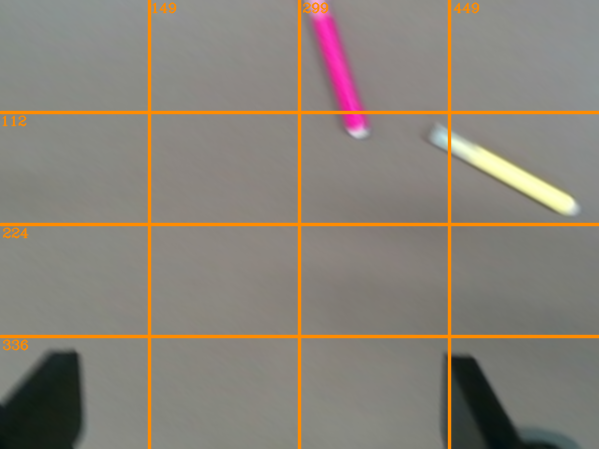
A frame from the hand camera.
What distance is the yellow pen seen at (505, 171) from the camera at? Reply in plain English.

The camera is 49.9 centimeters from the yellow pen seen at (505, 171).

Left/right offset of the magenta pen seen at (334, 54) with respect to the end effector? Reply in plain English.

3.2 centimeters to the right.

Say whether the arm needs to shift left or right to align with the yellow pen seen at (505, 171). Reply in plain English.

Right, as far as I can tell.

